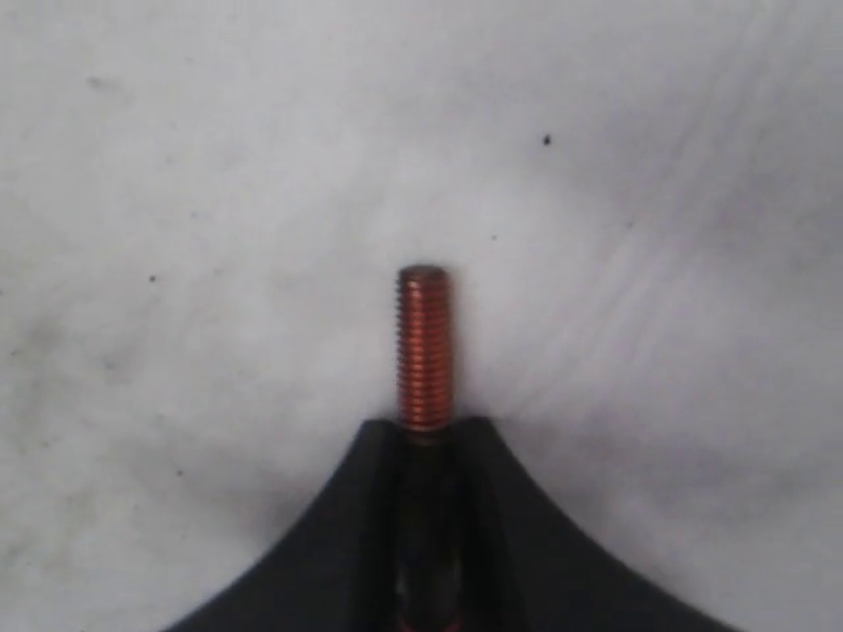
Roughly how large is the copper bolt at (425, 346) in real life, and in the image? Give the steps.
True size ≈ 2.8 cm
Edges: (425, 265), (425, 431)
Apparent size = 431 - 265 = 166 px
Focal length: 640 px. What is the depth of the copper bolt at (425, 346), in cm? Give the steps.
Depth = focal length * true size / apparent size = 640 * 2.8 / 166 = 10.8 cm
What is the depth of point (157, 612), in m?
0.133
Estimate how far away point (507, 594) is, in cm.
6.7
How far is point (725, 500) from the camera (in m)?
0.120
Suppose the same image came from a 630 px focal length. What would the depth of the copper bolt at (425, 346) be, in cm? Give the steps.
Depth = focal length * true size / apparent size = 630 * 2.8 / 166 = 10.6 cm
